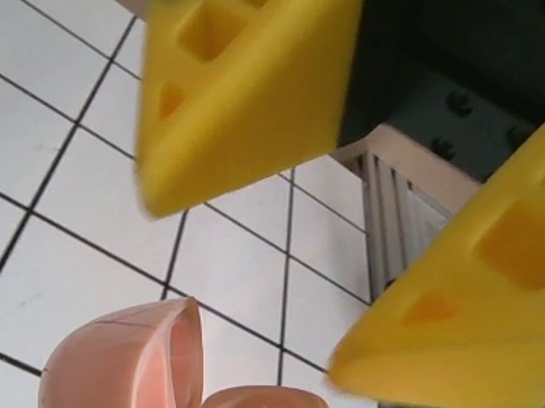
| the spot at x=410, y=149 distance from lens (inches) | 29.7 |
| depth to the spot at x=126, y=11 (inches) | 23.1 |
| measured depth of the spot at x=359, y=122 (inches) | 6.1 |
| the spot at x=15, y=255 distance from lens (inches) | 13.3 |
| estimated 3D distance, the spot at x=15, y=255 to the spot at x=481, y=390 (inches) | 12.2 |
| the spot at x=55, y=214 depth estimate (inches) | 14.8 |
| how much farther the spot at x=15, y=378 is than the spot at x=481, y=390 (inches) | 8.2 |
